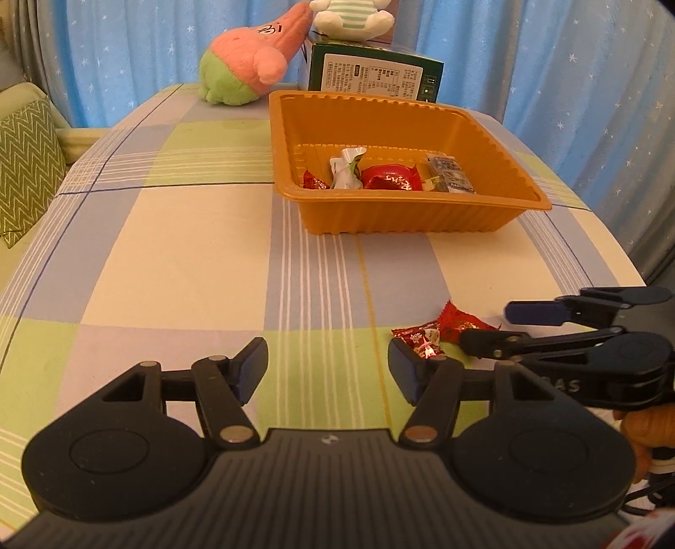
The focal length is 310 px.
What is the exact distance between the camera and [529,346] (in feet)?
0.462

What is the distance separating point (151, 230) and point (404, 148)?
1.077ft

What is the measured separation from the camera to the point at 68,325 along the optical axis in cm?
17.8

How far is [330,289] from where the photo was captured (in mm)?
237

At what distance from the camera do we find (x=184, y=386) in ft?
0.275

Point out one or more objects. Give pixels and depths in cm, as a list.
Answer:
- pink-and-green plush (249,63): 40.4 cm
- orange tray (422,215): 26.3 cm
- white bunny plush (349,16): 34.9 cm
- green box (375,76): 40.0 cm

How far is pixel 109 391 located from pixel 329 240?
22.3cm

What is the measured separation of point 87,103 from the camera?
81.9 cm

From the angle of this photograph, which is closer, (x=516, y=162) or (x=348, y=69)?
(x=516, y=162)

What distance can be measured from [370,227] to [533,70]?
0.774m

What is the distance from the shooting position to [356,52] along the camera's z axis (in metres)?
0.372

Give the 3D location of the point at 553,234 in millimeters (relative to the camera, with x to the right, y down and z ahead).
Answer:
(294, -43, 336)

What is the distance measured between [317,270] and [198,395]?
0.178 metres

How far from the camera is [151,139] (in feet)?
1.206

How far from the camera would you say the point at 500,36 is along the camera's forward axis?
0.517 m

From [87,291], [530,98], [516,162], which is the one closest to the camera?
[87,291]

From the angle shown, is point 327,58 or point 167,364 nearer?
point 167,364

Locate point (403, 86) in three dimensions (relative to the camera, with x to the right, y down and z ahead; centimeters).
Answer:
(11.3, -27.5, 41.5)
